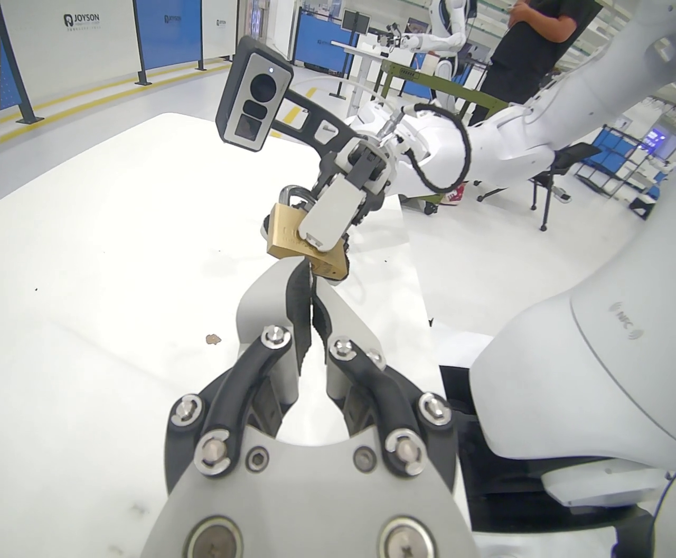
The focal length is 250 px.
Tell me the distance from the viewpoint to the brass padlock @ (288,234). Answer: 12.9 cm.
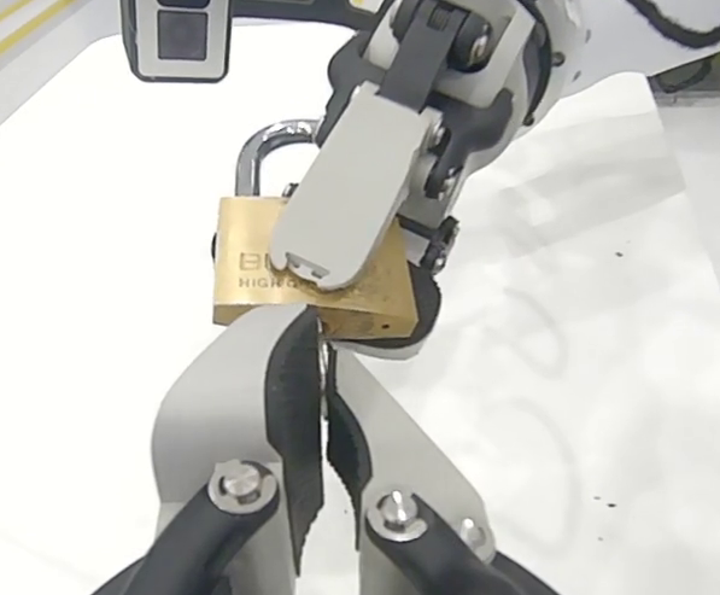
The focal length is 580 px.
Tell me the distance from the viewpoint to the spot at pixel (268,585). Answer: 8.3 cm.
